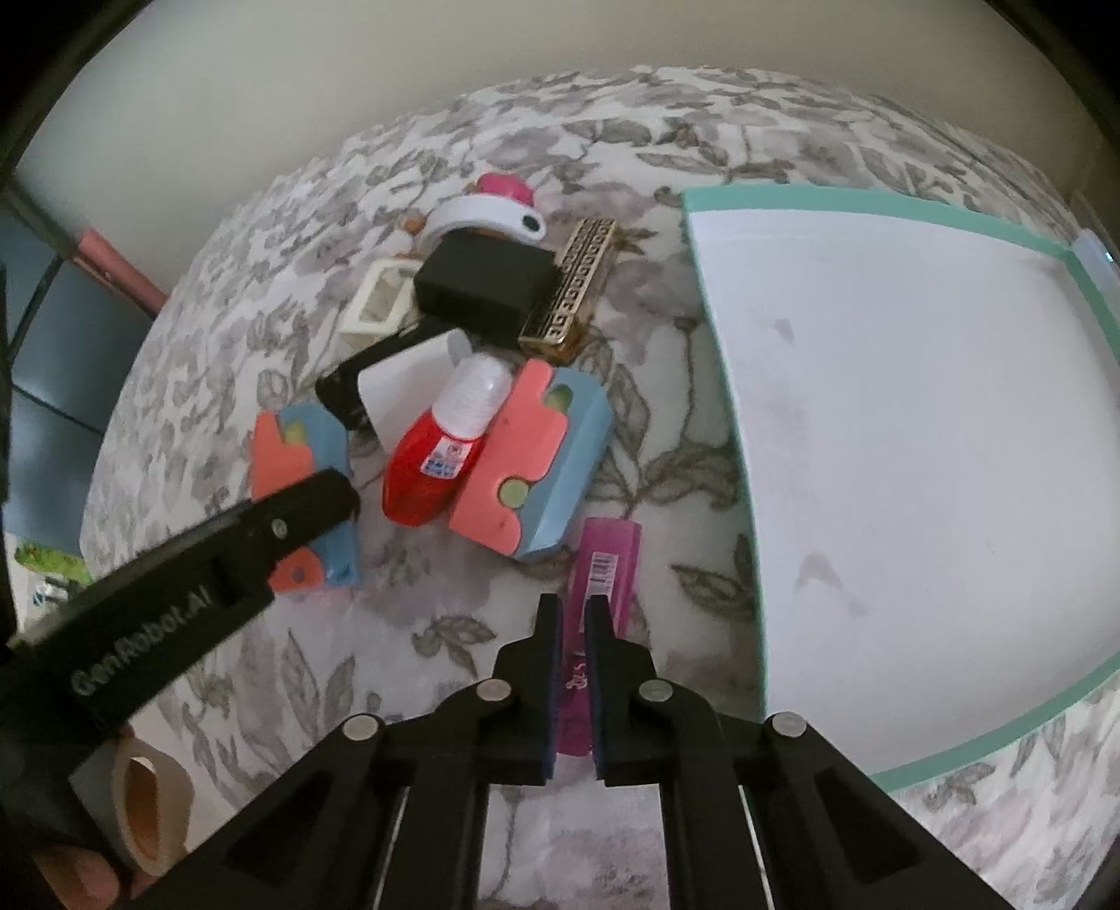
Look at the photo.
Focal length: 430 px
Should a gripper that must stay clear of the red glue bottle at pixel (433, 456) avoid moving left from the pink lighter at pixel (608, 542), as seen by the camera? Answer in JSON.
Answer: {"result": "yes"}
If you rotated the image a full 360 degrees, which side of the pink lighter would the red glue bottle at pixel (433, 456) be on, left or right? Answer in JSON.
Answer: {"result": "left"}
